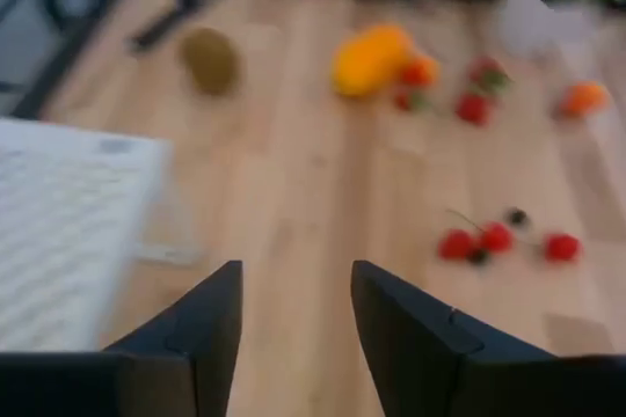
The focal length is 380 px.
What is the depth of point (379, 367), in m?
0.086
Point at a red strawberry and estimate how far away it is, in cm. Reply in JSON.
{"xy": [561, 243], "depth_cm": 29.8}
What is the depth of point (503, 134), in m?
0.385
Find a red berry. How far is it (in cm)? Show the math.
Pixel: (458, 242)
Edge pixels: (439, 244), (474, 244)
Size in the image = 474 - 439 = 35 px
True size: about 2.7 cm
Distance from the camera = focal length * true size / size in the image = 380 * 2.7 / 35 = 29.3 cm
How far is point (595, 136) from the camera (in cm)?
38.4
